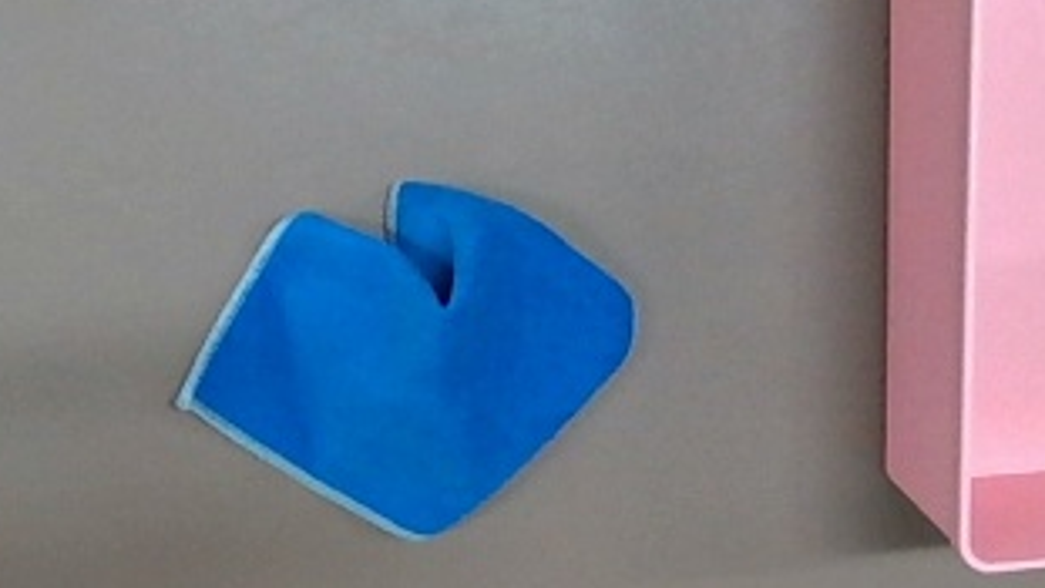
* **depth at the blue cloth at (404, 371):** 25 inches
* **the blue cloth at (404, 371) width across:** 7 inches
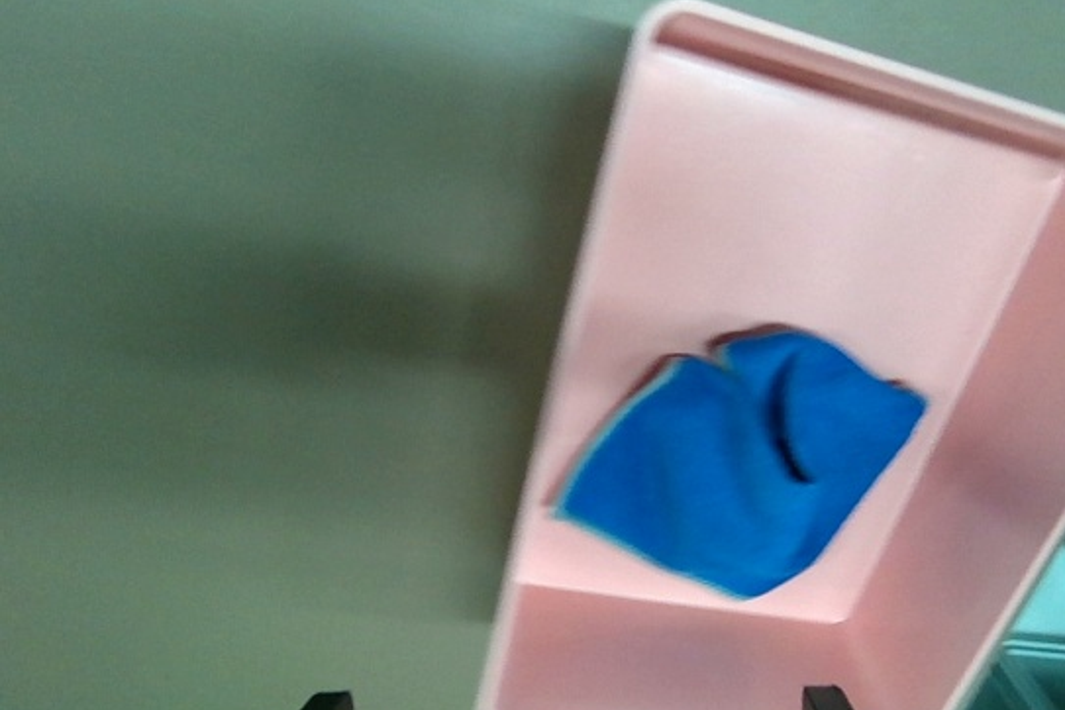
* **depth at the blue cloth at (730, 469):** 15 inches
